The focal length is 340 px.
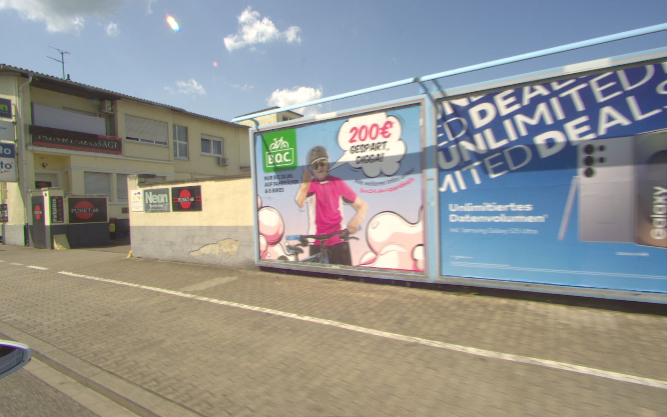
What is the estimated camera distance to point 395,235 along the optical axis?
223 inches

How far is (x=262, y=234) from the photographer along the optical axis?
7.26m

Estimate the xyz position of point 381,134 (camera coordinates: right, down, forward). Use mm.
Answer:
(804, -1290, 5706)

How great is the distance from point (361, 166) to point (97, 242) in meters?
13.8

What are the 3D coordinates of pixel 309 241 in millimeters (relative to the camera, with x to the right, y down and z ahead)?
(-478, 498, 6617)

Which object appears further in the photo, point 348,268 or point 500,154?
point 348,268

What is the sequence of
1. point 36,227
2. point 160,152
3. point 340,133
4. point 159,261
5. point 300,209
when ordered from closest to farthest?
point 340,133, point 300,209, point 159,261, point 36,227, point 160,152

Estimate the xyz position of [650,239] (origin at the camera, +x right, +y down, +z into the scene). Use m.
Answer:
(3.73, 0.28, 4.02)

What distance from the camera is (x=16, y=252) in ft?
40.3

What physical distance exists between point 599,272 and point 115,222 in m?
19.2

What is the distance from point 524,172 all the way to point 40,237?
56.8 feet

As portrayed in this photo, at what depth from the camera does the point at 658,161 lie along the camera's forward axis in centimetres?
393

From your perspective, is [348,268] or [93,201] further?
[93,201]

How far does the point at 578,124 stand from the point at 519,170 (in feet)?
2.75

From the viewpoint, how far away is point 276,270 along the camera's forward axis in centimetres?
718

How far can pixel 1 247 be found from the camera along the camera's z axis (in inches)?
544

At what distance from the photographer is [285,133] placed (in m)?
6.76

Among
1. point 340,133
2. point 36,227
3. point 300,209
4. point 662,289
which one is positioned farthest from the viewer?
point 36,227

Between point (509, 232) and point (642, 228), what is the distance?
4.65ft

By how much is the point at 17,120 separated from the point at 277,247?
15.5m

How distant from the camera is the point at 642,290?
4.09 meters

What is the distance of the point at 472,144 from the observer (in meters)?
4.96

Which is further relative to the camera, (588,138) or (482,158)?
(482,158)
